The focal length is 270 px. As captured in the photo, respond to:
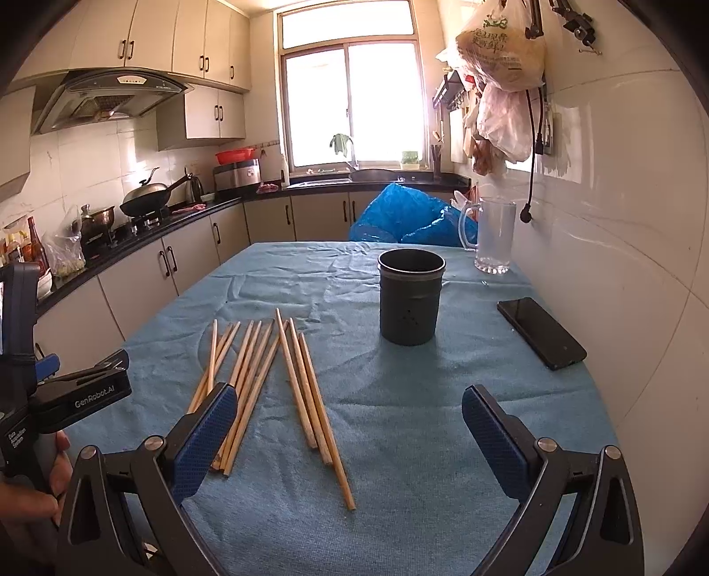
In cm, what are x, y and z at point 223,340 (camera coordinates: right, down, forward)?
(-17.5, 4.8, 34.8)

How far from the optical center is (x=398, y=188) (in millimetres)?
851

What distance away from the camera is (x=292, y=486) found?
0.586 feet

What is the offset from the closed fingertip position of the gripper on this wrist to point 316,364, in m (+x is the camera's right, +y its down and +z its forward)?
(-0.039, 0.031, 0.179)

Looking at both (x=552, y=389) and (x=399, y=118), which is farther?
(x=399, y=118)

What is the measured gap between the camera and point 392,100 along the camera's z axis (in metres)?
1.65

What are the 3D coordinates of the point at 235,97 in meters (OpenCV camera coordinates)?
(-0.933, -1.717, 1.589)

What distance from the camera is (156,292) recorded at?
1.00 meters

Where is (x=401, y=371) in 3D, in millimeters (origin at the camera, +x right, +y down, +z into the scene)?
(58, 72, 293)

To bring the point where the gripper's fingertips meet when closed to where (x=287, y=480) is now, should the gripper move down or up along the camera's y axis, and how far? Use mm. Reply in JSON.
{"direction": "down", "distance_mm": 104}

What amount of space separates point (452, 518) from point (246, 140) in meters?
2.54

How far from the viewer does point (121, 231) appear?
1.01m

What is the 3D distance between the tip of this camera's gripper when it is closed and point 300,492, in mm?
124

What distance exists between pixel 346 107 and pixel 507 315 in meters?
2.13

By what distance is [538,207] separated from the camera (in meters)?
0.58

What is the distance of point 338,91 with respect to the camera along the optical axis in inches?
66.15

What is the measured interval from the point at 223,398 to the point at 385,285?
0.781 ft

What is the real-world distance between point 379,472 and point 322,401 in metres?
0.10

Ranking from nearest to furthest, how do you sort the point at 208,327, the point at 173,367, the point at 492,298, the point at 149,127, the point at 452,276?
the point at 173,367, the point at 208,327, the point at 492,298, the point at 452,276, the point at 149,127

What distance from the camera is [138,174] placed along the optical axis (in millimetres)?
1199

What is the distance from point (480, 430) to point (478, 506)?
12.9cm

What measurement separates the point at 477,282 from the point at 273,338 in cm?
37.0

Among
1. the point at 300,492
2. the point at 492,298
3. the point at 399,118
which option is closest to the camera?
the point at 300,492

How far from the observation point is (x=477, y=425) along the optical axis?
9.2 cm

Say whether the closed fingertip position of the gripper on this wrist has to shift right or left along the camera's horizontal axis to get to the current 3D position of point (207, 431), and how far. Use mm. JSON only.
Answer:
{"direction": "left", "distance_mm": 51}

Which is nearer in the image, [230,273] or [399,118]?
[230,273]

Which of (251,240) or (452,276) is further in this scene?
(251,240)
